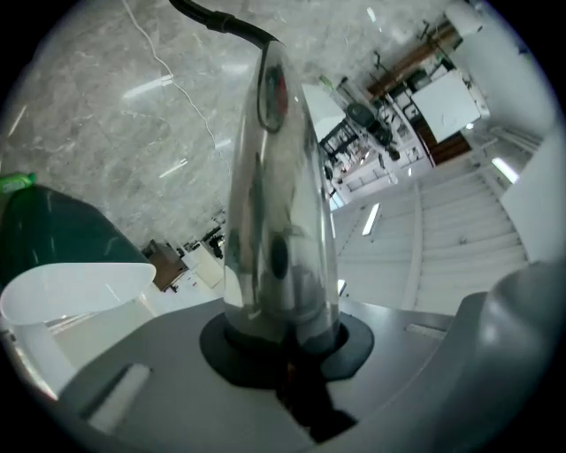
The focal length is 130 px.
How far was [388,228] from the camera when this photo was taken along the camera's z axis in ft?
8.86

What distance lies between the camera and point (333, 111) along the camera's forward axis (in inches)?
48.38

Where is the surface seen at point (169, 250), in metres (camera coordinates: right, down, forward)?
(-2.237, 0.507, 2.125)

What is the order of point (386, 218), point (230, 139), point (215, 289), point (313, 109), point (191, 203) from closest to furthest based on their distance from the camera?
point (313, 109) → point (230, 139) → point (191, 203) → point (386, 218) → point (215, 289)

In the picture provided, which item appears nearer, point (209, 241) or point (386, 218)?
point (386, 218)

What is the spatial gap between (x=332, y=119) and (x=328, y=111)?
127 millimetres

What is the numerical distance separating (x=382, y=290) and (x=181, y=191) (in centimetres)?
322.8

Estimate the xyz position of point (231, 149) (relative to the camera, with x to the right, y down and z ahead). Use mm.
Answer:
(-671, -971, 1513)

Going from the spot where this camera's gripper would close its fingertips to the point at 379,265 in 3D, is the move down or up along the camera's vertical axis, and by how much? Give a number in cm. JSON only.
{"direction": "down", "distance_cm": 70.9}

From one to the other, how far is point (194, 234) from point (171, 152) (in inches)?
133.17

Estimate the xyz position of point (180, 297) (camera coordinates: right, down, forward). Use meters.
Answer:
(-2.120, 1.502, 2.153)

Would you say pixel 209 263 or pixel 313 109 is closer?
pixel 313 109

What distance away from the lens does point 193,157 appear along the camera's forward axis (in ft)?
3.74

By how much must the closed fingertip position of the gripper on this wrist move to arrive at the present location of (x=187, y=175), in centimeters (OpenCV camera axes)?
(-112.2, -62.8, 120.0)

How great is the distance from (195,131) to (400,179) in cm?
492.4

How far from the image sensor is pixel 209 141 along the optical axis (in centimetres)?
110.3

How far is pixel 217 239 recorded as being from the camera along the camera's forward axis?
5235 mm

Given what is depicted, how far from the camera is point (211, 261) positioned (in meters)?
4.76

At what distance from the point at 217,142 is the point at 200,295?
12.379 feet

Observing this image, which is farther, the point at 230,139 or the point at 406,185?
the point at 406,185

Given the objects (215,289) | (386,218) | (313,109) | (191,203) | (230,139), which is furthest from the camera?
(215,289)

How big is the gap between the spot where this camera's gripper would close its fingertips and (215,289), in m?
5.88

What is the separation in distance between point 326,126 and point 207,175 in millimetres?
1681

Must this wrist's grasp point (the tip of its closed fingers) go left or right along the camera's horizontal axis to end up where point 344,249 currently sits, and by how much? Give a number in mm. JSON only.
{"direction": "right", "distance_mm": 1617}

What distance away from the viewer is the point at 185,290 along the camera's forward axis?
2.54 meters

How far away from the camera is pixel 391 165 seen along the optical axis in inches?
126.09

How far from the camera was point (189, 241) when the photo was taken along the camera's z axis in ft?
12.35
